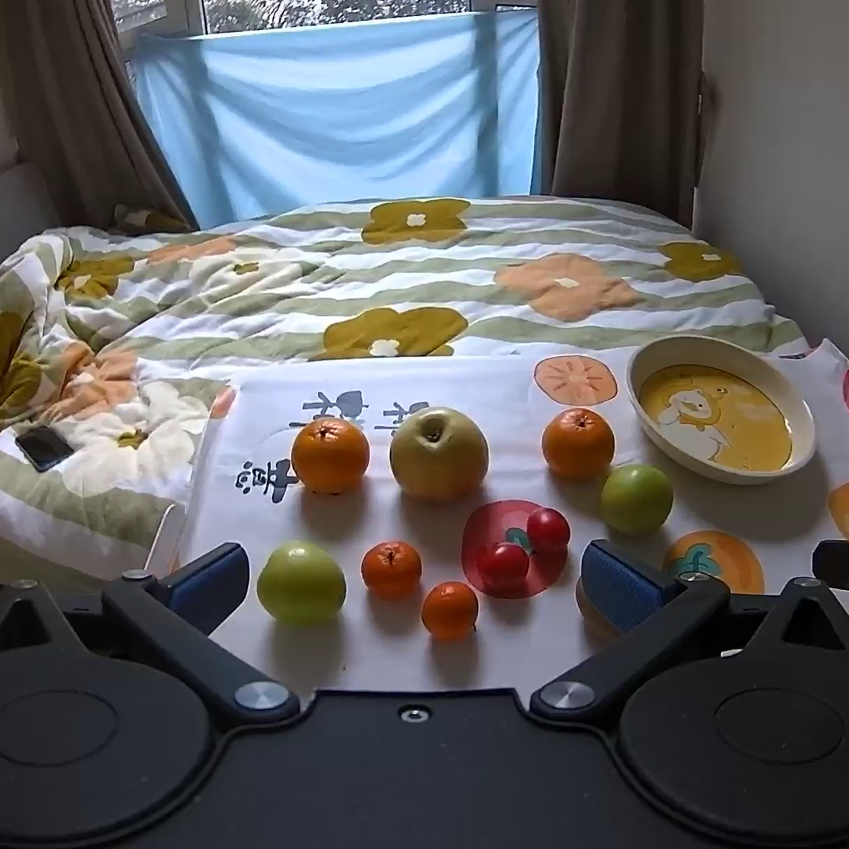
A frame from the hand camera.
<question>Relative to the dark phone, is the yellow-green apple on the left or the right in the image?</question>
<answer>right</answer>
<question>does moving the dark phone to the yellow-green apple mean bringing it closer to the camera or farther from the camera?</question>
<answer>closer</answer>
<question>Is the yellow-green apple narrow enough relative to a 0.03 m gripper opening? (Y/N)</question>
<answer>N</answer>
